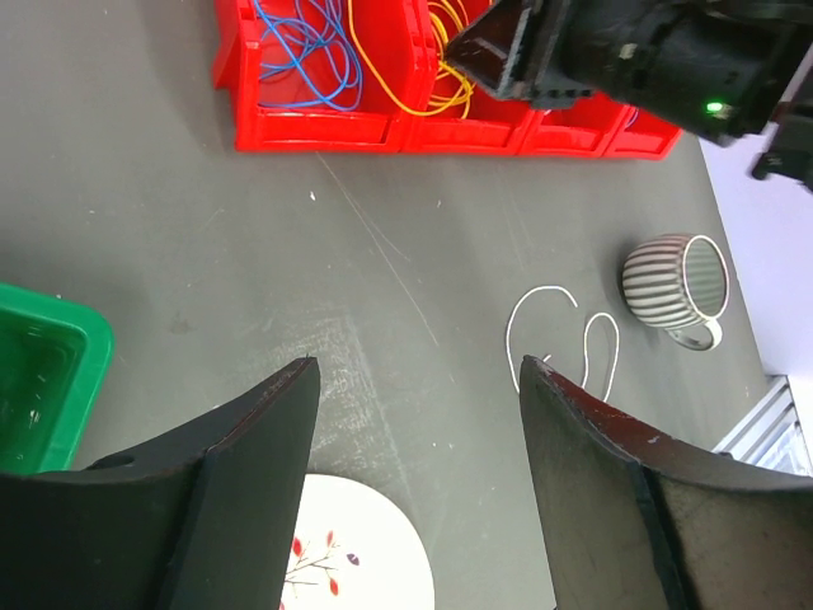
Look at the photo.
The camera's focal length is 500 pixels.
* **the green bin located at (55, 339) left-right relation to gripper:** left
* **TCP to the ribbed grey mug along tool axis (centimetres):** 25.4
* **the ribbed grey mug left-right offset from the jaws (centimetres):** 25.3 right
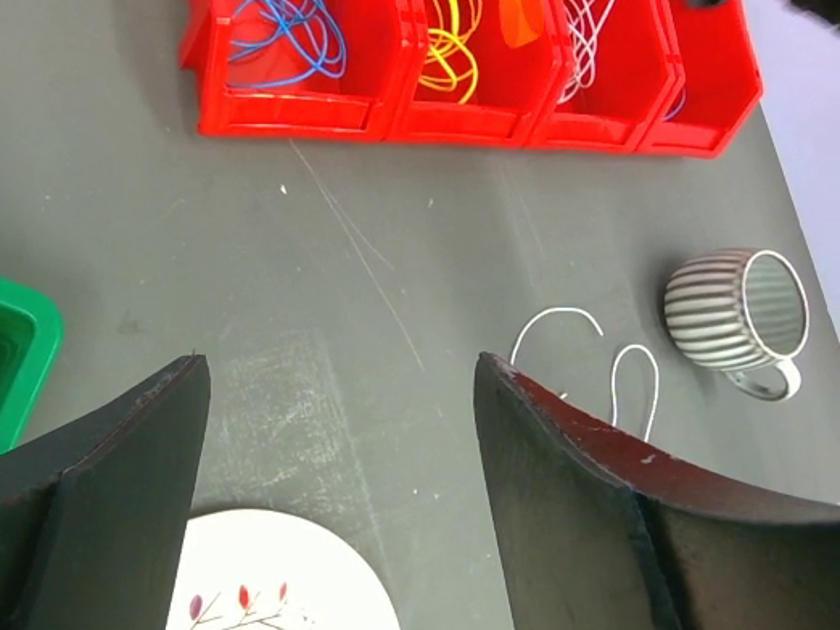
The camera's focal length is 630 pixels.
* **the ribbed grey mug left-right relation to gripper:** right
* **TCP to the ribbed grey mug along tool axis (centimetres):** 22.0
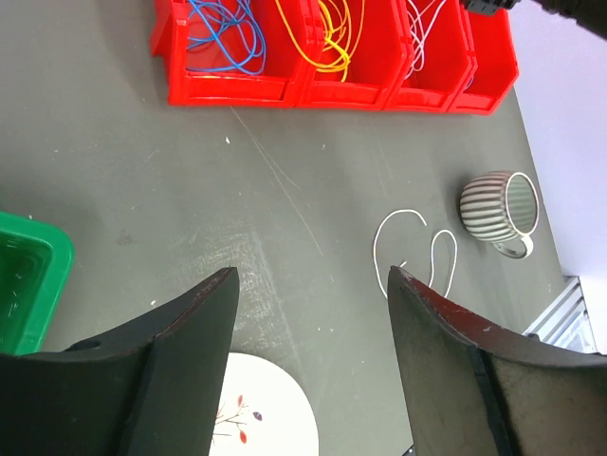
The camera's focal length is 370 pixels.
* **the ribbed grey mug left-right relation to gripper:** right
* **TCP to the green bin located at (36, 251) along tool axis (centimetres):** 5.2
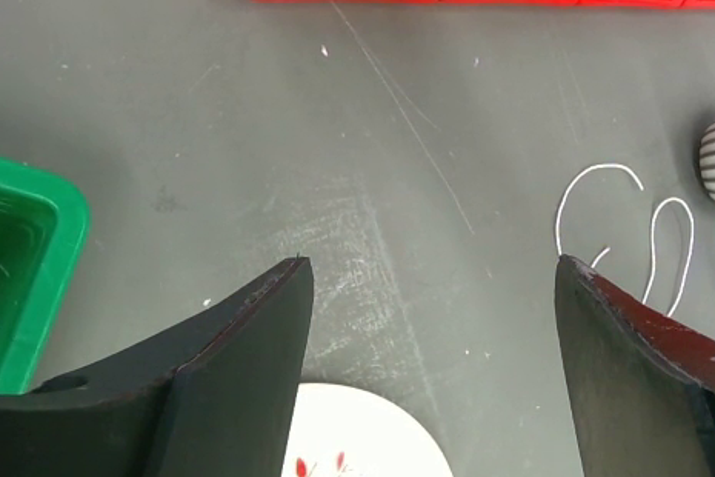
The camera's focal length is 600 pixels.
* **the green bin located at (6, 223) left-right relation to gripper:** left
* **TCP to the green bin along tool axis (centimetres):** 7.5
